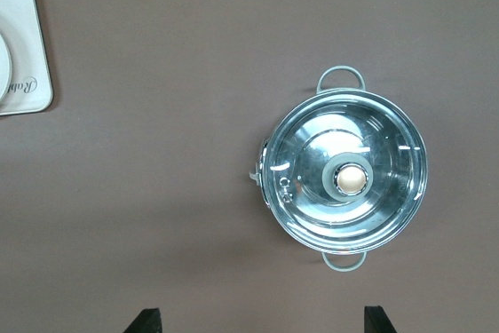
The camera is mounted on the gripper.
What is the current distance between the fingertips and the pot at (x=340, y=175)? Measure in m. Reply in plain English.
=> Right now, the pot at (x=340, y=175) is 0.307 metres from the gripper tips.
